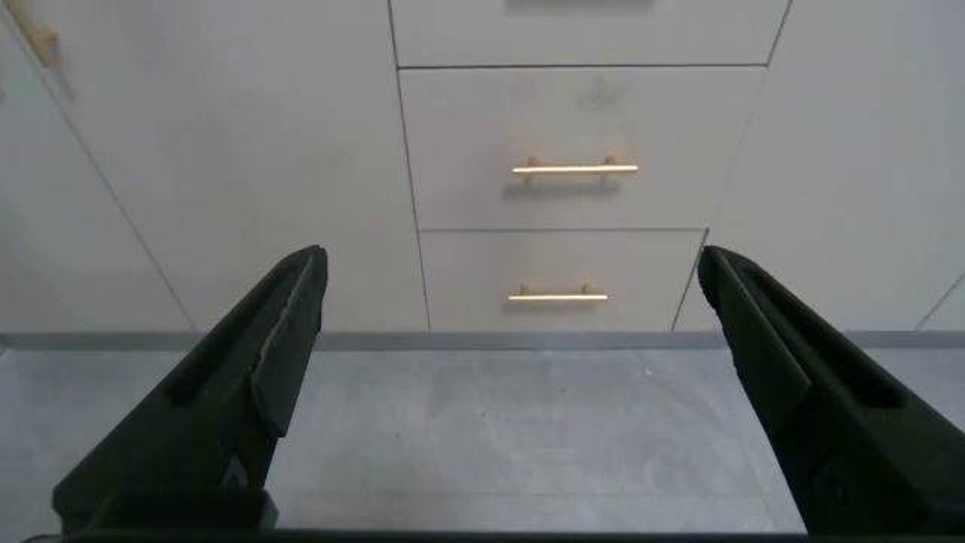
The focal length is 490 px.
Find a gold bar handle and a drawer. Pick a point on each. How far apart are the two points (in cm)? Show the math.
Gold bar handle: pixel (41, 36), depth ≈ 51.9 cm
Drawer: pixel (635, 264), depth ≈ 76.9 cm
Gap across the image ≈ 74.7 cm
Depth gap = 76.9 − 51.9 = 25.0 cm
Distance = √(gap across the image² + depth gap²) = √(74.7² + 25.0²) = 78.8 cm
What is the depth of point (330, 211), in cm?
69.3
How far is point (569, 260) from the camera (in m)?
0.759
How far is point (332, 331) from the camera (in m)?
0.879
